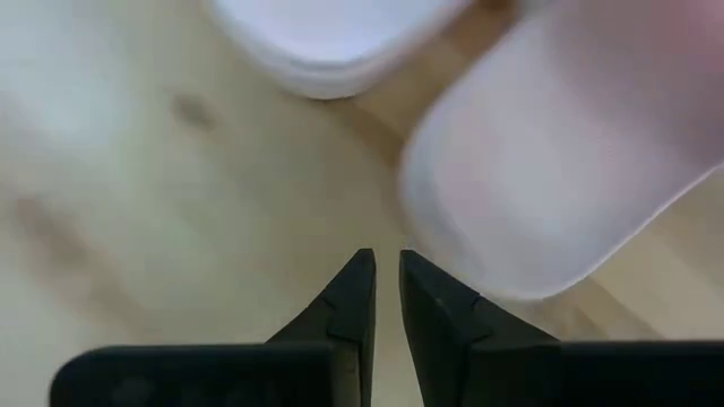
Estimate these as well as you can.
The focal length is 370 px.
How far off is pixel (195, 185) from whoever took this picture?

14.0 centimetres

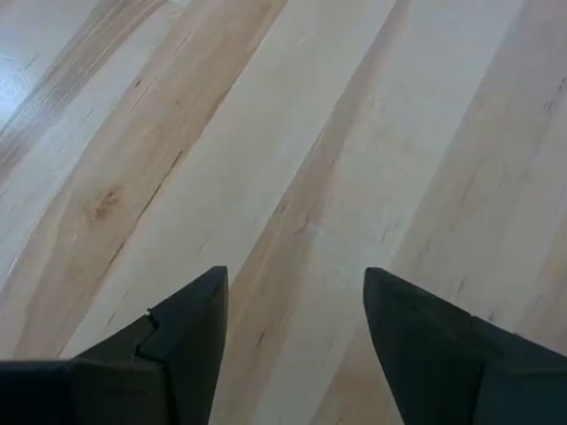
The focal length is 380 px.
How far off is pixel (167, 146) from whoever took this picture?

15.8 centimetres

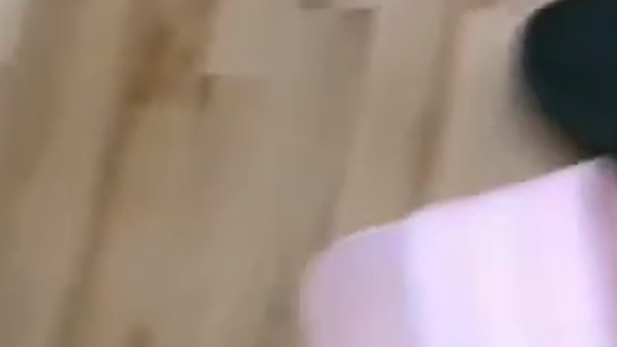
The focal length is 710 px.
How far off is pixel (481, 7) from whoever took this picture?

39.9 centimetres

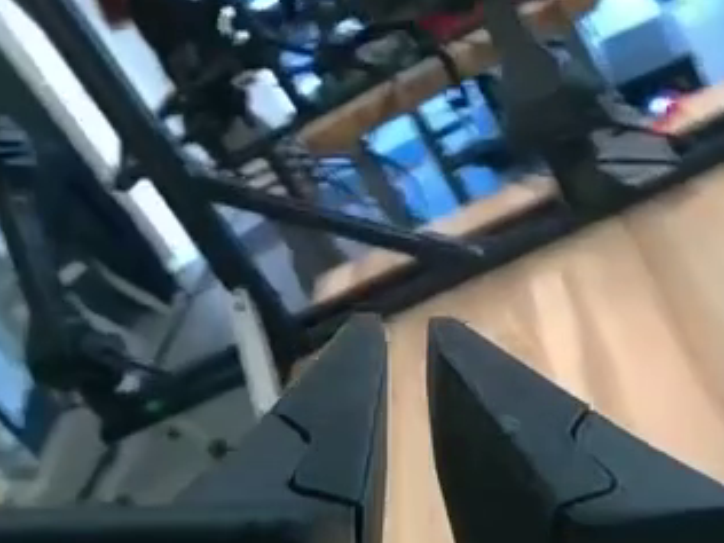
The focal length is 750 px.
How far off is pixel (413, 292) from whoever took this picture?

80.4 centimetres

